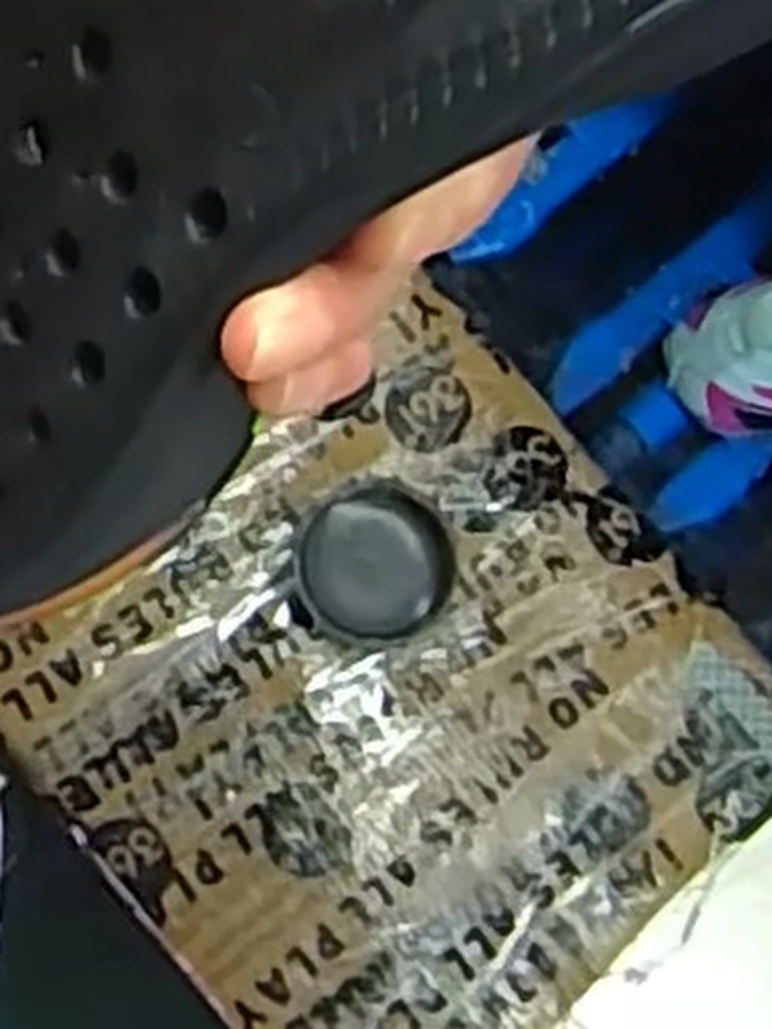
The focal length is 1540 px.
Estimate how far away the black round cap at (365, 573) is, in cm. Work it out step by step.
Edges: (294, 563), (456, 563)
True span ≈ 6.1 cm
Span in the image = 456 − 294 = 162 px
Distance = focal length × true span / span in the image = 1540 × 6.1 / 162 = 58.0 cm
